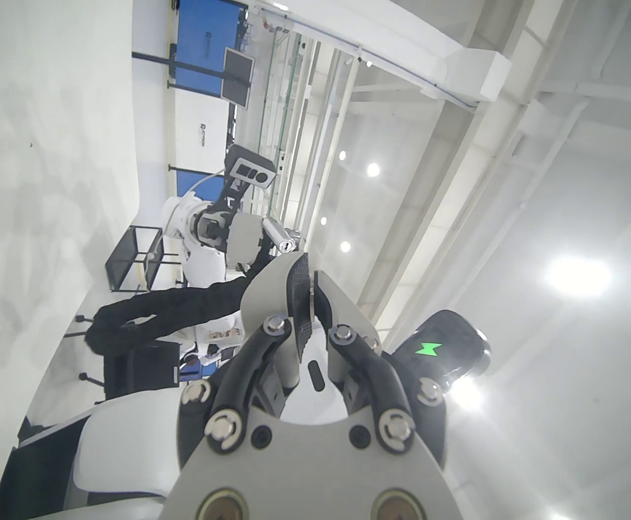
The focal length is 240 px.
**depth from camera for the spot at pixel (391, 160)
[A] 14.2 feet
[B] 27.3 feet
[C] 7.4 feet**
[A] 14.2 feet

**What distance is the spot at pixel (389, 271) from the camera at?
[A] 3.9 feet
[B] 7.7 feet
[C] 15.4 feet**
[C] 15.4 feet

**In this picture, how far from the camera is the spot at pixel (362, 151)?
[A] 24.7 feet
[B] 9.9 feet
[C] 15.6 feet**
[C] 15.6 feet

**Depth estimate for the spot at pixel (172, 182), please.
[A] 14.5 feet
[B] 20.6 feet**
[A] 14.5 feet

